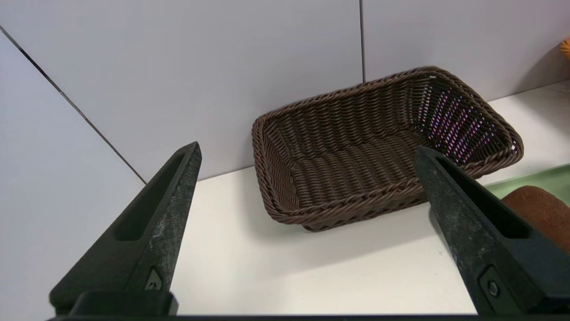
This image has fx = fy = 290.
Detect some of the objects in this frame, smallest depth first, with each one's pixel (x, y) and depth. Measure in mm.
green tray: [555, 181], 362 mm
brown wicker basket: [339, 157], 471 mm

